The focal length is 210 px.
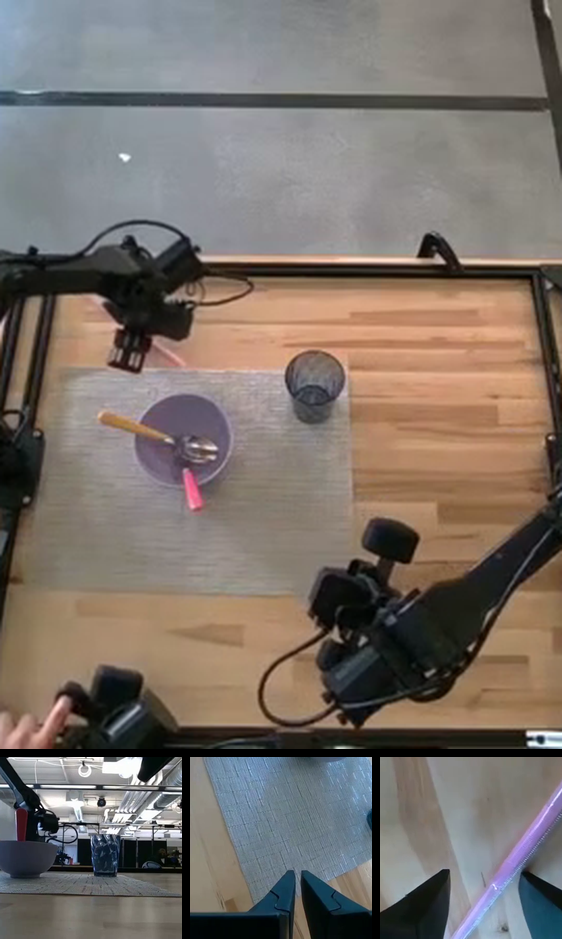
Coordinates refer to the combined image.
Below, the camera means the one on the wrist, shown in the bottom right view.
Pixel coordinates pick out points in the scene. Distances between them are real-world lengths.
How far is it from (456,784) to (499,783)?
0.02 metres

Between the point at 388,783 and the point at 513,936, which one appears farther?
the point at 513,936

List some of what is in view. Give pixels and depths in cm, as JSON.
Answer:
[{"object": "pink utensil handle", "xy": [548, 823], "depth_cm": 9.0}]

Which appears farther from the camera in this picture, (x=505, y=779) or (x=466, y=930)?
(x=466, y=930)

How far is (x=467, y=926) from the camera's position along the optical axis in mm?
133

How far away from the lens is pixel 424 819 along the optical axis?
0.336 ft

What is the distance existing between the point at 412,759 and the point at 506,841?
0.05 meters

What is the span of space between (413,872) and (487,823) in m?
0.05

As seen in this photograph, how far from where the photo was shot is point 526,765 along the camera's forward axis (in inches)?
3.17

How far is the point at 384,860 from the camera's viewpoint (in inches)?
4.76

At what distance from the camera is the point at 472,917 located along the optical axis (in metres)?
0.13

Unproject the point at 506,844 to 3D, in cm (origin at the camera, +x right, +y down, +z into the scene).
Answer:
(1.6, -0.1, 9.9)

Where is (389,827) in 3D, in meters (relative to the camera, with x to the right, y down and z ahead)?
(-0.042, -0.010, 0.109)

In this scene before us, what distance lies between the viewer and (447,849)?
10.7 centimetres

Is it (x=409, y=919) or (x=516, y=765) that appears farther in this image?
(x=516, y=765)

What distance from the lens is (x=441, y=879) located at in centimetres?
9.1

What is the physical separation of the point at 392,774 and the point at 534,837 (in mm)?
69

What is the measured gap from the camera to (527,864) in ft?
0.33
